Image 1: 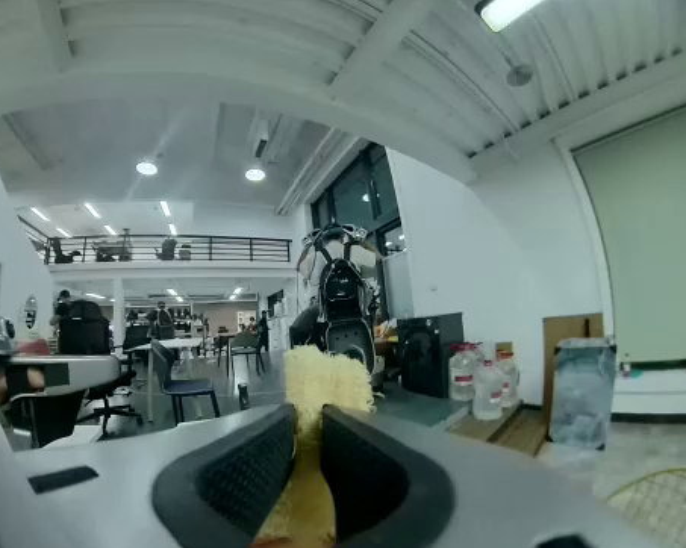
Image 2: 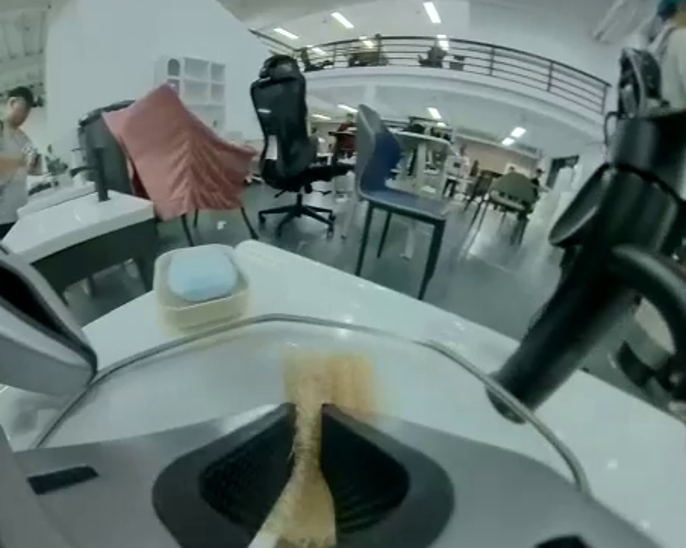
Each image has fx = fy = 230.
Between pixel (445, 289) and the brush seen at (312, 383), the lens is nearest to the brush seen at (312, 383).
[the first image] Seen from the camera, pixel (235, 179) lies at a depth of 519 cm.
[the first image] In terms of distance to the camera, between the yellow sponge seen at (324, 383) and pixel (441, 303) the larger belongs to pixel (441, 303).
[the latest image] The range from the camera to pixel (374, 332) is 16 cm.
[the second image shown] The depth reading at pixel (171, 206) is 90 cm.
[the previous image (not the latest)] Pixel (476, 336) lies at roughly 240 cm from the camera.
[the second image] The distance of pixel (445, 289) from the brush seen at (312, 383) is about 131 cm.
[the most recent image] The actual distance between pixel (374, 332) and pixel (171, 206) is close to 117 cm.
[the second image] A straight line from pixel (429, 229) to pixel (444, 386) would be 212 cm long.
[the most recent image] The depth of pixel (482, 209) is 258 cm.
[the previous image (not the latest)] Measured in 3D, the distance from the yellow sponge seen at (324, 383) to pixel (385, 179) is 446 cm.
